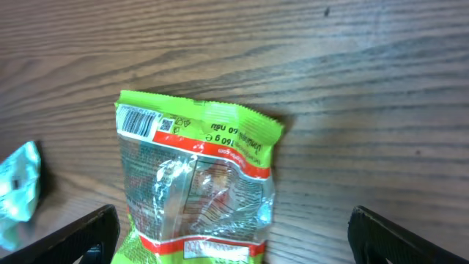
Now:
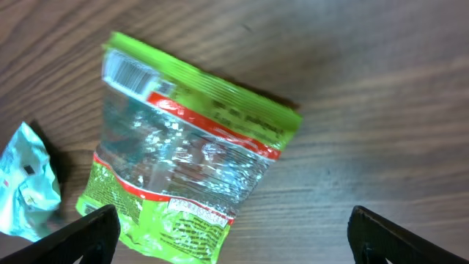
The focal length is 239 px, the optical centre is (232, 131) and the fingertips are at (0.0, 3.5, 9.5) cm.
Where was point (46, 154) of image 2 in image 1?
[37, 172]
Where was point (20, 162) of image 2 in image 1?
[12, 175]
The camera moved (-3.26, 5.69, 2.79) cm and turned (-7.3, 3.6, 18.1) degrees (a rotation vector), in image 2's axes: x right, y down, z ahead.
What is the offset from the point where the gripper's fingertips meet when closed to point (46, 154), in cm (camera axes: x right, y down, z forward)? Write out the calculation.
Match in image 1: (37, 172)
Lens distortion: small
Corrected for the turn = (37, 172) rotated by (7.3, -3.6, -18.1) degrees = (36, 205)
Parallax in y = 205 - 154 = 51 px
Pixels from centre = 205 - 131 = 74 px
Depth = (focal length * move down - pixels from centre * move ahead) / parallax = (239 * 5.69 - 74 * 2.79) / 51 = (1359.91 - 206.46) / 51 = 1153.45 / 51 = 22.6 cm
Right of the camera ~ -17.9 cm
Down from the camera ~ 2.2 cm
Offset = (right, down, depth) - fingertips = (-17.9, 2.2, 22.6) - (0.0, 3.5, 9.5) = (-17.9, -1.3, 13.1) cm
Between the fingers? no
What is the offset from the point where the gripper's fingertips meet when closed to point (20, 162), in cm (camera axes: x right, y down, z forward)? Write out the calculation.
Match in image 1: (12, 175)
Lens distortion: small
Corrected for the turn = (12, 175) rotated by (7.3, -3.6, -18.1) degrees = (12, 216)
Parallax in y = 216 - 162 = 54 px
Pixels from centre = 216 - 131 = 85 px
Depth = (focal length * move down - pixels from centre * move ahead) / parallax = (239 * 5.69 - 85 * 2.79) / 54 = (1359.91 - 237.15) / 54 = 1122.76 / 54 = 20.8 cm
Right of the camera ~ -18.7 cm
Down from the camera ~ 2.8 cm
Offset = (right, down, depth) - fingertips = (-18.7, 2.8, 20.8) - (0.0, 3.5, 9.5) = (-18.7, -0.7, 11.3) cm
Between the fingers? no
